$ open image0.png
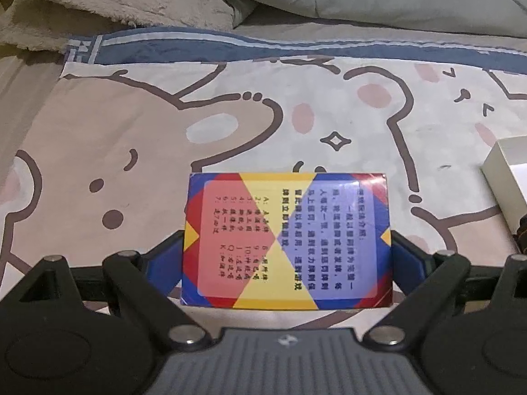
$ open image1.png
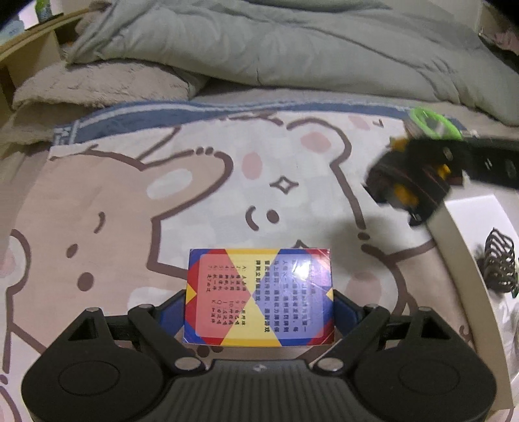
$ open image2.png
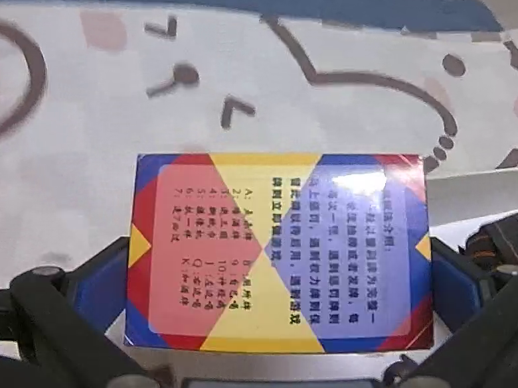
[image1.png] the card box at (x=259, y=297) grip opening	0.055 m
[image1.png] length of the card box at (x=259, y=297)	0.082 m
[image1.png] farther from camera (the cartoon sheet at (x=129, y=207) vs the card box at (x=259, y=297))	The cartoon sheet
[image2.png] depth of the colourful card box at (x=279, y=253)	0.130 m
